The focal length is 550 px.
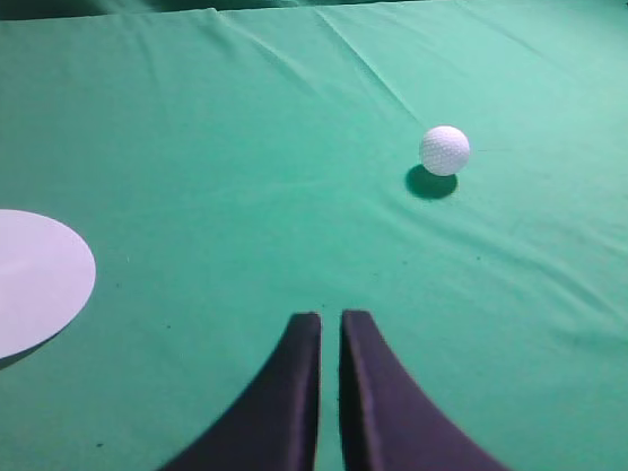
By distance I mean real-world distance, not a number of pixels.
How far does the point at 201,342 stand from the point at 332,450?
0.304 feet

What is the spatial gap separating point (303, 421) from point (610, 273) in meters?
0.366

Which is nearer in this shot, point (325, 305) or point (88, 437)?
point (88, 437)

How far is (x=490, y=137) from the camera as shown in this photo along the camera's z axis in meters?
0.505

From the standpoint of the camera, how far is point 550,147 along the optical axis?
49.9 centimetres

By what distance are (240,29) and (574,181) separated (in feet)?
1.310

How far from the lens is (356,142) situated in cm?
48.0

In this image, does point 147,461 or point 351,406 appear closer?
point 351,406

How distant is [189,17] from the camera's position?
2.124 ft

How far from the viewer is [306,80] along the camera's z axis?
0.559 metres

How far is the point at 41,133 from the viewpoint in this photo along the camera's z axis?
17.71 inches

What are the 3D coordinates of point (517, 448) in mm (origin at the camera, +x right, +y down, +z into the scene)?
(102, 107, 285)

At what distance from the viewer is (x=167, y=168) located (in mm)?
431

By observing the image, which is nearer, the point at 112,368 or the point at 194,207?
the point at 112,368

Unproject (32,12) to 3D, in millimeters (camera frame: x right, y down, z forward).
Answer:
(-316, -250, 623)

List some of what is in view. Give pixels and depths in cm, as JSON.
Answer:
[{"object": "ball", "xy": [445, 151], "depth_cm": 42.4}, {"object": "white round plate", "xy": [14, 284], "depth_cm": 32.8}]

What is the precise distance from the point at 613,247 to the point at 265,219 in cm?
25.3

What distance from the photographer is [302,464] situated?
0.230 feet
